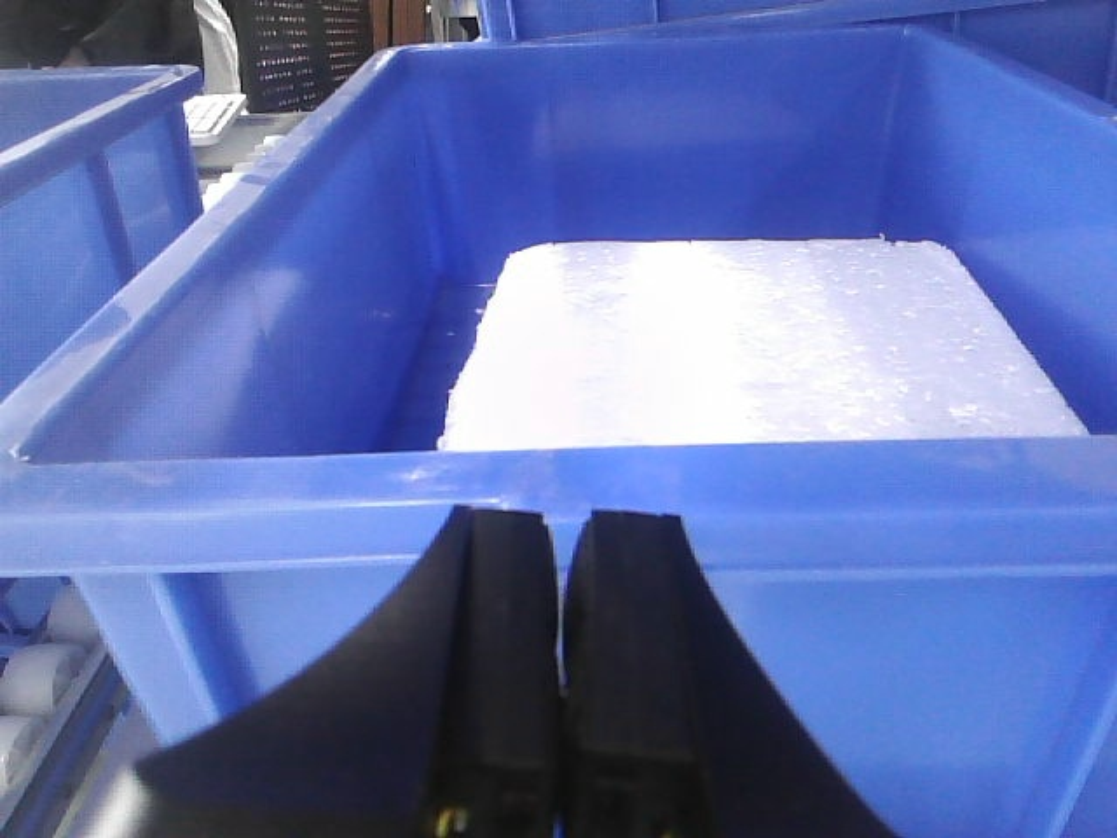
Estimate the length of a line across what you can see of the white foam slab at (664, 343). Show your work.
Actual size ≈ 23.7 cm
Opposite edges: (473, 348), (1017, 334)
Size in pixels = √((1017 - 473)² + (348 - 334)²) = 544 px
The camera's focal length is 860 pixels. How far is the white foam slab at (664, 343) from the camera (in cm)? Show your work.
Distance = focal length × actual size / size in pixels = 860 × 23.7 / 544 = 37.5 cm
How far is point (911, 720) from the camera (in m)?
0.20
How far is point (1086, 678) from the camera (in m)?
0.19
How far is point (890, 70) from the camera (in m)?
0.54
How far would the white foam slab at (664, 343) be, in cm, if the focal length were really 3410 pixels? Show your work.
Distance = focal length × actual size / size in pixels = 3410 × 23.7 / 544 = 148.6 cm
